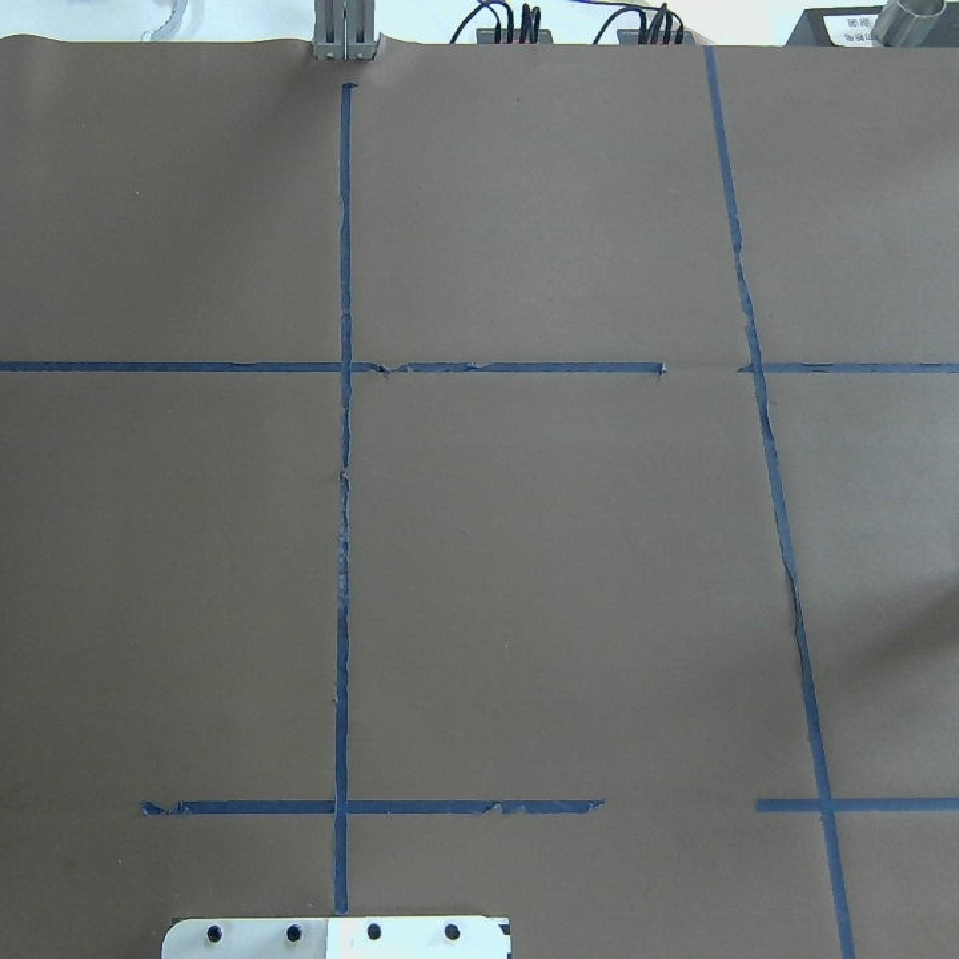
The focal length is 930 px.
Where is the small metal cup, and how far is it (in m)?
(902, 23), 1.076 m
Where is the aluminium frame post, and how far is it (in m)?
(342, 29), 0.990 m
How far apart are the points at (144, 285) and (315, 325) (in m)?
0.177
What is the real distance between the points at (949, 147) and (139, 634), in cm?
96.9
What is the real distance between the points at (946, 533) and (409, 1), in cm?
89.0
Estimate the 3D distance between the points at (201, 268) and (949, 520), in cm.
74.5
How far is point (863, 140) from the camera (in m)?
0.994
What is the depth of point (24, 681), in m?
0.790
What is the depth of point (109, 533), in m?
0.834
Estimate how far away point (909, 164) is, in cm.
98.4
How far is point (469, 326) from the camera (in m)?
0.915
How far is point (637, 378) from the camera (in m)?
0.895
